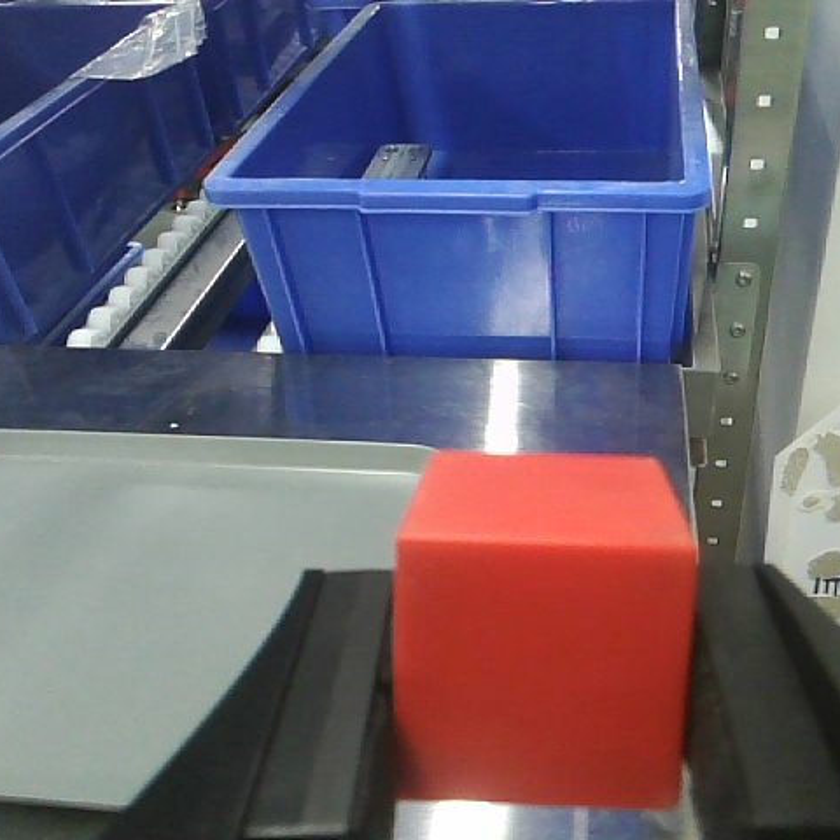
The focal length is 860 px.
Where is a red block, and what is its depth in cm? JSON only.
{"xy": [546, 581], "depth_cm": 9.0}
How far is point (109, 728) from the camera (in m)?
0.38
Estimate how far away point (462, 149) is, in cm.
104.5
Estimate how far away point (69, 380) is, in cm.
65.0
